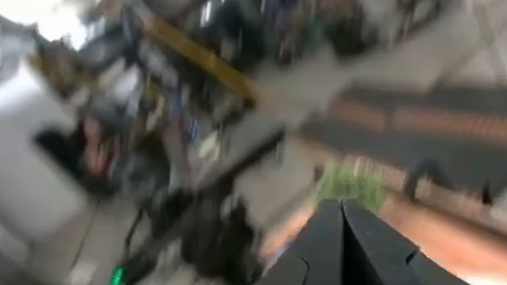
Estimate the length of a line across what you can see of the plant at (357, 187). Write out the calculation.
Real size ~ 12.1 cm
Endpoints: (321, 178), (384, 194)
Size in the image = sqrt((384 - 321)**2 + (194 - 178)**2) = 65 px
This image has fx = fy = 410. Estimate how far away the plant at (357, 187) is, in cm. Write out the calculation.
Depth = focal length * real size / size in the image = 410 * 12.1 / 65 = 76.3 cm
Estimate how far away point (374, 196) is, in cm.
74.0
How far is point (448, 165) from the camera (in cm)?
228.5
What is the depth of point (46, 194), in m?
4.54
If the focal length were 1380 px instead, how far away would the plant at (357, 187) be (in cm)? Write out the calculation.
Depth = focal length * real size / size in the image = 1380 * 12.1 / 65 = 256.9 cm
